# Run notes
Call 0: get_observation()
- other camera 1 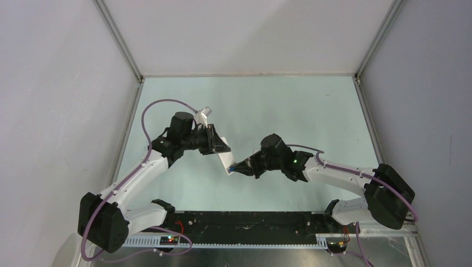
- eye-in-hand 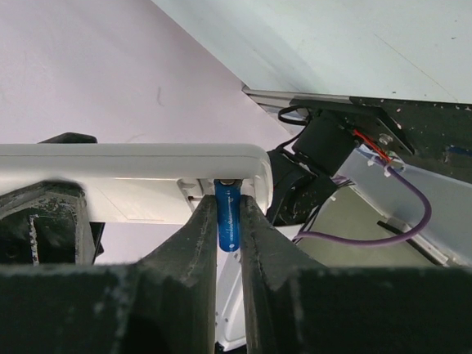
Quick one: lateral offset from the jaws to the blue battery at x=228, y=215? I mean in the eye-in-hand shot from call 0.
Left 0.1 cm.
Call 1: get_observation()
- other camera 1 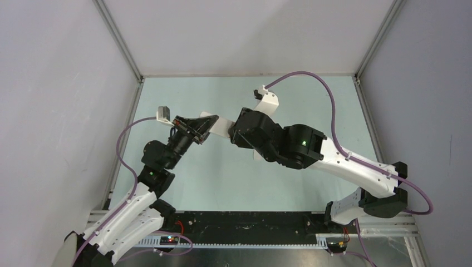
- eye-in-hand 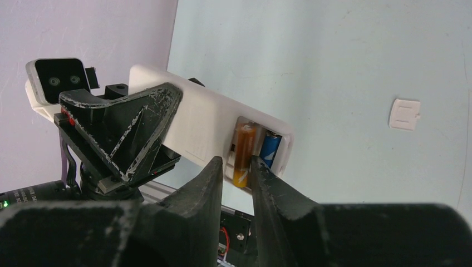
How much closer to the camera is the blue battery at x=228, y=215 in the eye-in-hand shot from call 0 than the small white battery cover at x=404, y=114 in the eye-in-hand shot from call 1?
25.5 cm.
